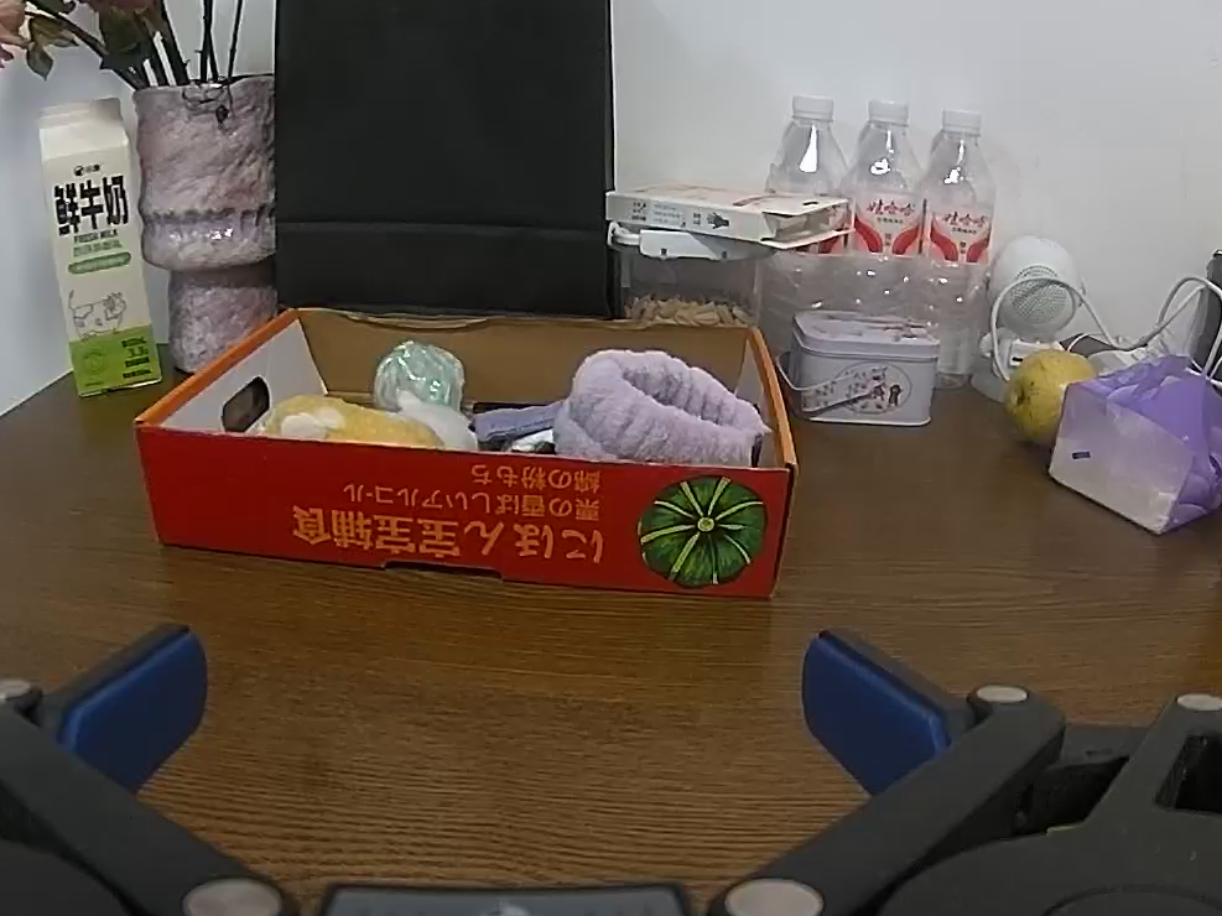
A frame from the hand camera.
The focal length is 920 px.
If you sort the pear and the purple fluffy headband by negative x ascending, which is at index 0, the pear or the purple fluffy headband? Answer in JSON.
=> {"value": "the pear"}
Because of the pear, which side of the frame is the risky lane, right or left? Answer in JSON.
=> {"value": "right"}
